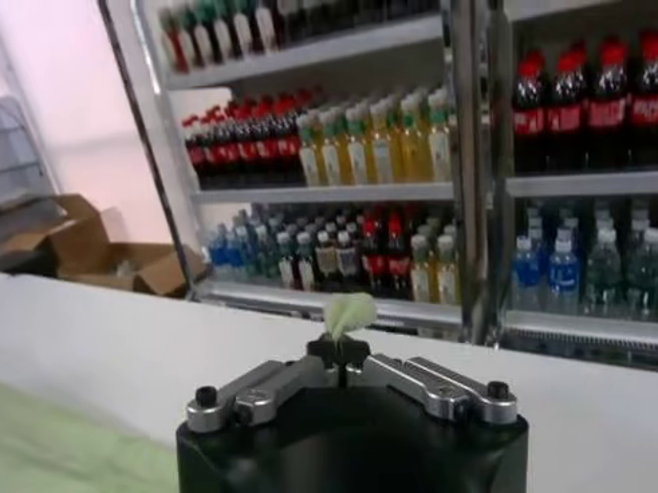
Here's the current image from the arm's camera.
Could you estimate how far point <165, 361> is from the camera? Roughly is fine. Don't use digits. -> Forty-five centimetres
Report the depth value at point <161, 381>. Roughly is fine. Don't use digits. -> Forty-two centimetres
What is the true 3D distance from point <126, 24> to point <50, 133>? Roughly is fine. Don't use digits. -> One hundred six centimetres
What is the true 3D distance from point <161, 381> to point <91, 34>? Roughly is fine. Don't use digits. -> Two hundred forty-three centimetres
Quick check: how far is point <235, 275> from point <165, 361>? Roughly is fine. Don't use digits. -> One hundred eleven centimetres
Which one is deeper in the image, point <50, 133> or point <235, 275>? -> Point <50, 133>
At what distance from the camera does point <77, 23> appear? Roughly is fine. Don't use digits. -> Two hundred twenty-six centimetres
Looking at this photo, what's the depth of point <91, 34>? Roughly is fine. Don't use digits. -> Two hundred twenty-four centimetres
